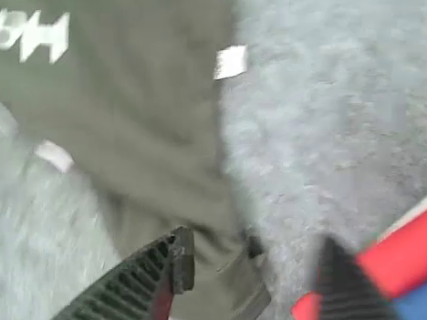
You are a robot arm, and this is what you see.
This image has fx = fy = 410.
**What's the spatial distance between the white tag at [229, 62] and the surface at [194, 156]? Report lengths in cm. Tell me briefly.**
The white tag at [229, 62] and the surface at [194, 156] sit about 6.0 cm from each other.

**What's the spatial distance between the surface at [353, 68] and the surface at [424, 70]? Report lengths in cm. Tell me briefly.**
The surface at [353, 68] and the surface at [424, 70] sit about 4.3 cm from each other.

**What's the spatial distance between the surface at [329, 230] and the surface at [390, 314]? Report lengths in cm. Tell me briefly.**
The surface at [329, 230] and the surface at [390, 314] sit about 17.9 cm from each other.

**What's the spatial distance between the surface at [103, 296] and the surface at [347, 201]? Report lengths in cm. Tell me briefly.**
The surface at [103, 296] and the surface at [347, 201] sit about 20.2 cm from each other.

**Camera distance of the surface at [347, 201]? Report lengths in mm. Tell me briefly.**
The estimated depth of the surface at [347, 201] from the camera is 264 mm.

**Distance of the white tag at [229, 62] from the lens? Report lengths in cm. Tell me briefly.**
The white tag at [229, 62] lies at roughly 24.3 cm from the camera.

